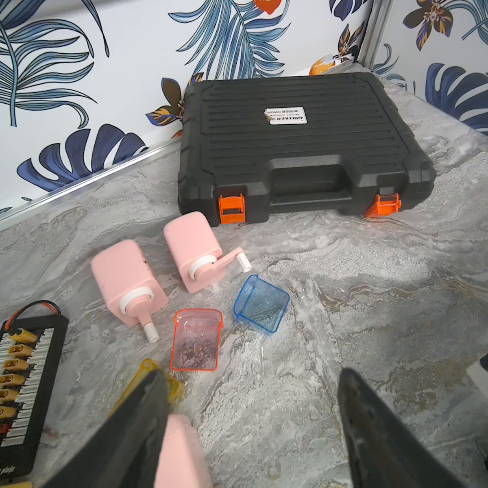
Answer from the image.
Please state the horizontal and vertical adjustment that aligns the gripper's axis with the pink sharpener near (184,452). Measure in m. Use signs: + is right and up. -0.054, -0.151
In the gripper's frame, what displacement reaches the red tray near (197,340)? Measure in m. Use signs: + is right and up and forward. -0.069, -0.173, 0.177
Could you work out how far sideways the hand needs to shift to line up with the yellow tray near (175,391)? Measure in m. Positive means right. -0.086
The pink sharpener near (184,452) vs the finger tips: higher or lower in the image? lower
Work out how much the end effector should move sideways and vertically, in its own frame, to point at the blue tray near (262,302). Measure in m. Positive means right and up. 0.011, -0.151
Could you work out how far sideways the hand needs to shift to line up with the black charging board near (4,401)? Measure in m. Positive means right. -0.255
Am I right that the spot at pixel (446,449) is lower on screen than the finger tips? yes
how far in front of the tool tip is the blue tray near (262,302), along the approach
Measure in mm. 216
